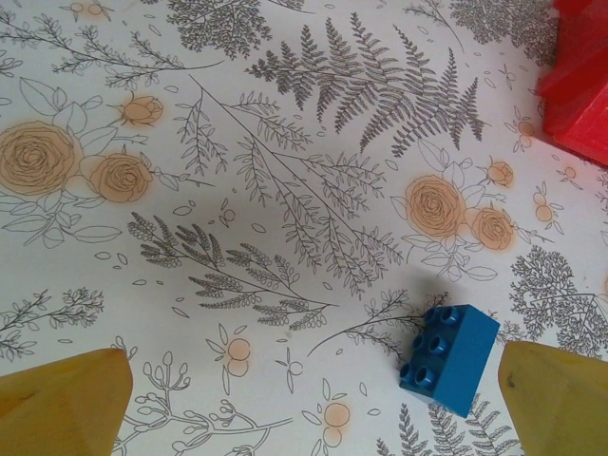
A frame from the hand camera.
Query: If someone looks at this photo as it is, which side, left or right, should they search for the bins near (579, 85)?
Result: right
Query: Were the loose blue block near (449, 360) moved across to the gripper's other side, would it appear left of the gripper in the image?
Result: yes
